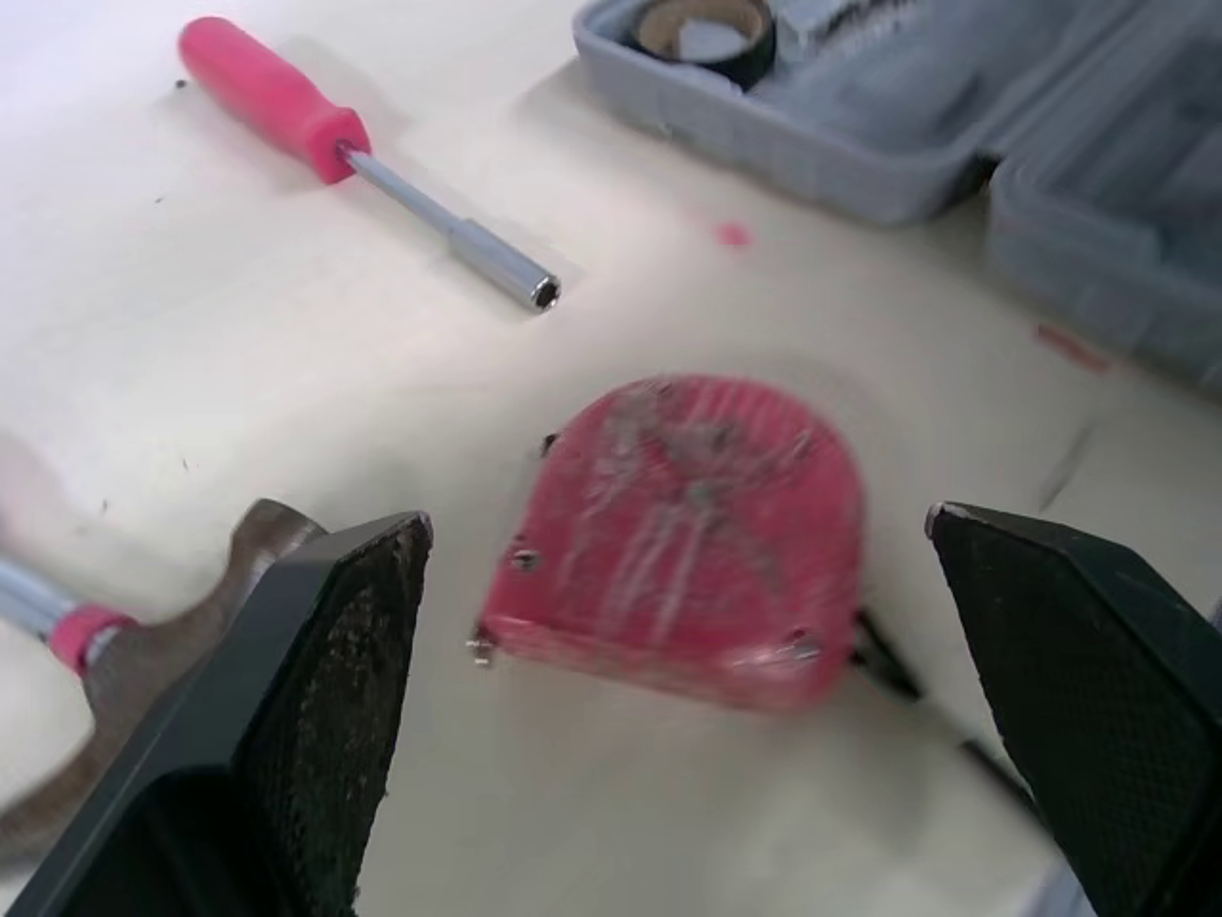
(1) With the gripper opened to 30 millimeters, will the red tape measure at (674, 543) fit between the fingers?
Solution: Nope.
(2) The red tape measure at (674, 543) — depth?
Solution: 4.3 inches.
